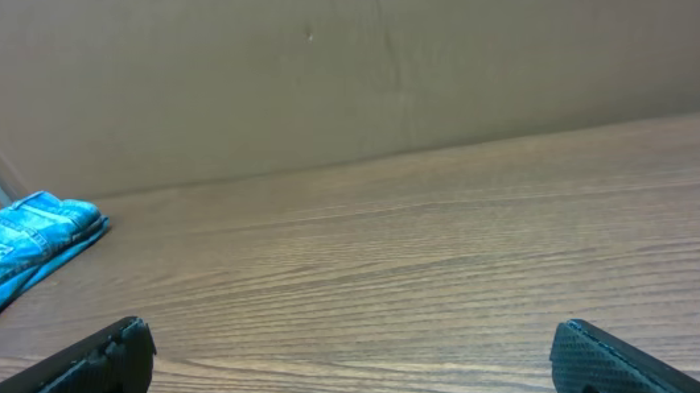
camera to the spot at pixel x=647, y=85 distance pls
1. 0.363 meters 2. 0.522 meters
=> 2
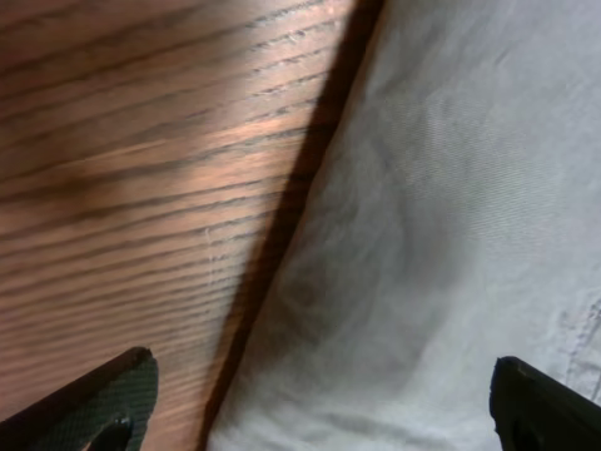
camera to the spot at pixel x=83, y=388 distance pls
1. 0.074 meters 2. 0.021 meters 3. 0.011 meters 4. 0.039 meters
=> 1
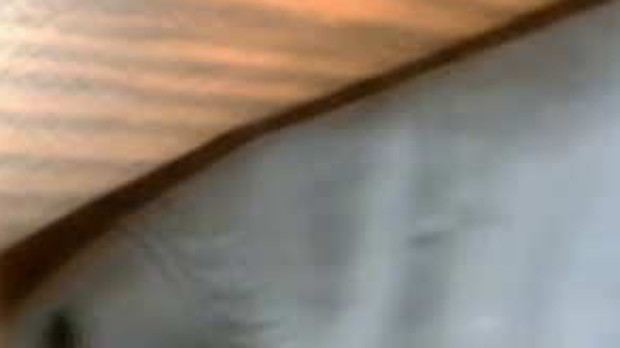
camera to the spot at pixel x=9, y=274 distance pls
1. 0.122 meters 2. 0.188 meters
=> 1
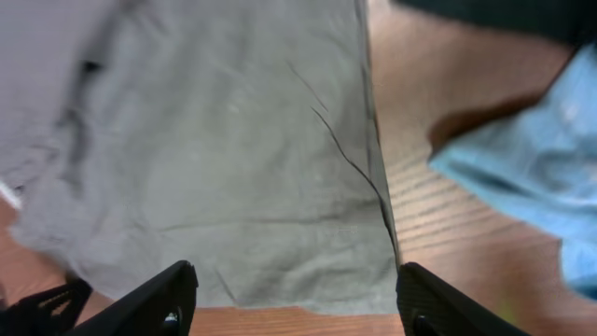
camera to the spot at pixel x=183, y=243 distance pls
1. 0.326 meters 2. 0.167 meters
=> 1
